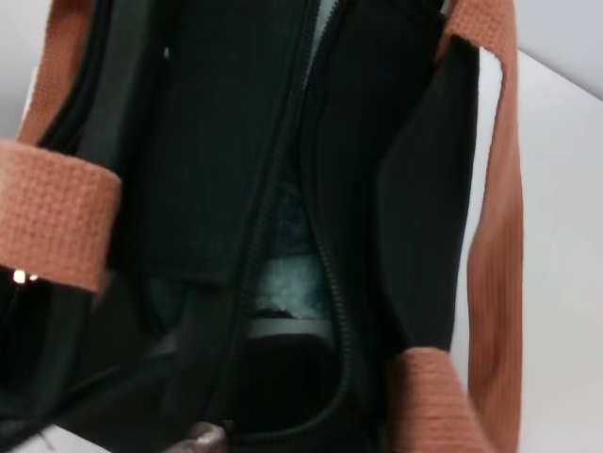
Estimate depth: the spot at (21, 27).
Its depth is about 0.735 m.
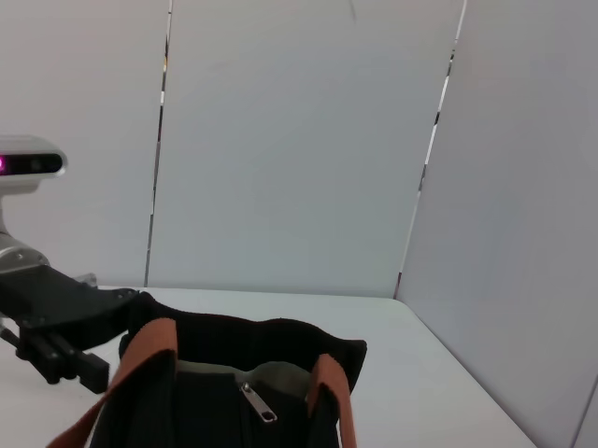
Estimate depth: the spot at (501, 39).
Its depth is about 0.730 m.
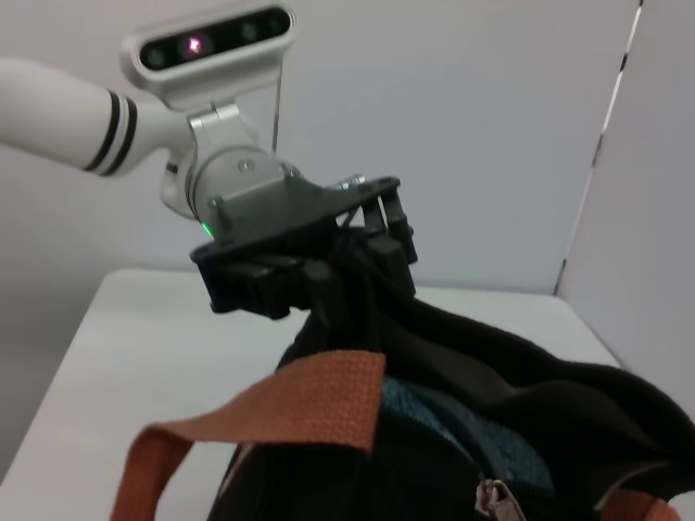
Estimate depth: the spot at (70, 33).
Its depth is about 0.696 m.
